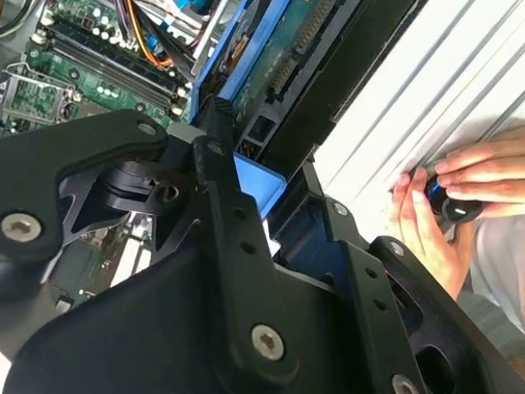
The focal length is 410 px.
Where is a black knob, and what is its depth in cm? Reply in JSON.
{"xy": [453, 211], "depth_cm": 45.4}
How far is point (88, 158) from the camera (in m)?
0.089
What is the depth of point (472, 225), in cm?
49.3
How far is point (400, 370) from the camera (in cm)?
6.9
